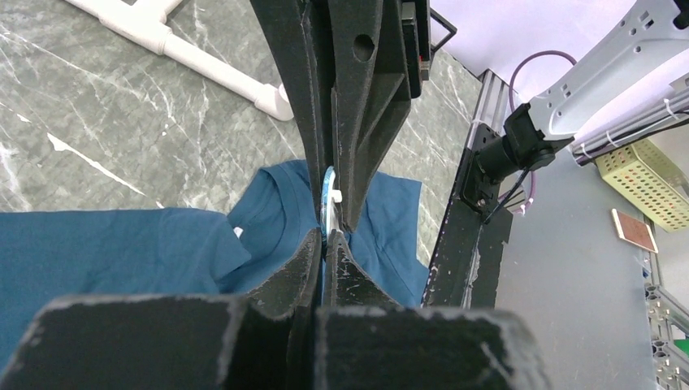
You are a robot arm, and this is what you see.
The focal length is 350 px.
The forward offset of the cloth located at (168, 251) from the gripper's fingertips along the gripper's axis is 8 cm.
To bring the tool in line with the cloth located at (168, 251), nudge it left.
